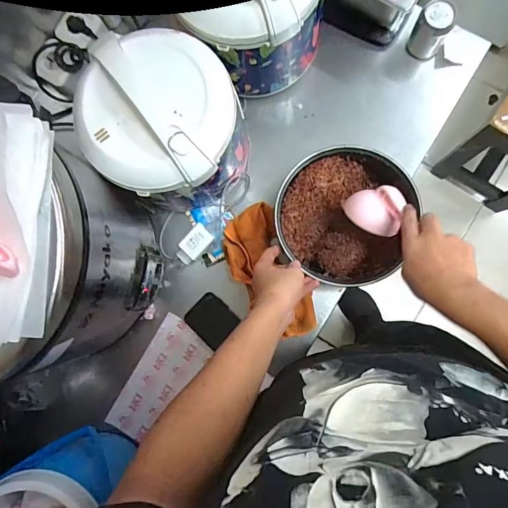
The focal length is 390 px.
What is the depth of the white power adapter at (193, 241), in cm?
76.0
